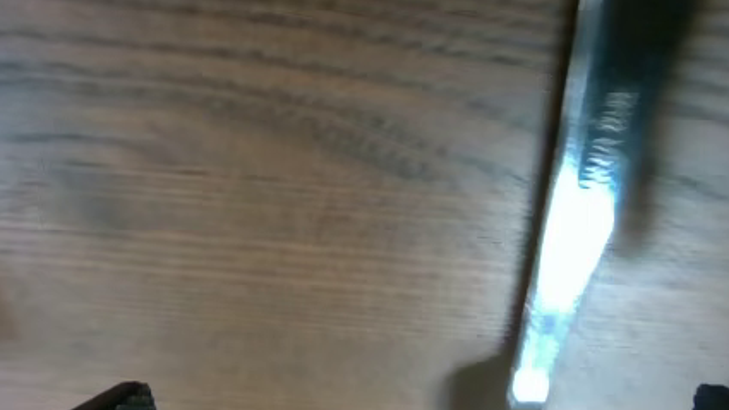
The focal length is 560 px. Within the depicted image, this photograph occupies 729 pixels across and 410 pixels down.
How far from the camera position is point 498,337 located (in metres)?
0.120

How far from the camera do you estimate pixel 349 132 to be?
0.093 meters

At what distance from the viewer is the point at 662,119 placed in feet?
0.277

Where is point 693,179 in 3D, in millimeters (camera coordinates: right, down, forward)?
(56, -4, 90)

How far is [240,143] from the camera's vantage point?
9.7 cm

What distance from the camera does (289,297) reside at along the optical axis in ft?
0.391

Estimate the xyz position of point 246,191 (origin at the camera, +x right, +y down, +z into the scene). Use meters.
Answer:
(-0.021, -0.002, 0.103)

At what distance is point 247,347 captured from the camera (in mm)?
131

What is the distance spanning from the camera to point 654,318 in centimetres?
11.1

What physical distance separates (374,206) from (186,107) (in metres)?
0.036

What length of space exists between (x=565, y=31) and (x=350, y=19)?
3.1 cm

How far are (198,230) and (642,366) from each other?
10.1cm

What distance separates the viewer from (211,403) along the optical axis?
0.147 metres

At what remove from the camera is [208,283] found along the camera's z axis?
0.119 meters

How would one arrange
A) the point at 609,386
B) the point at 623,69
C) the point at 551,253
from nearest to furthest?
1. the point at 623,69
2. the point at 551,253
3. the point at 609,386

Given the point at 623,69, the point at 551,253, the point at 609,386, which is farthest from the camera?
the point at 609,386

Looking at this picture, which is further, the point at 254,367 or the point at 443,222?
the point at 254,367

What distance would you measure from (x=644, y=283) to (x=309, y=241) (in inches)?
2.62

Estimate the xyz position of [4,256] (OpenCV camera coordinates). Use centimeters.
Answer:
(-7.3, 1.1, 12.1)

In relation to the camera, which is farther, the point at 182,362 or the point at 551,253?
the point at 182,362

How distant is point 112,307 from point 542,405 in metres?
0.102

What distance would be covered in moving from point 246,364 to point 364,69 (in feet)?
0.267
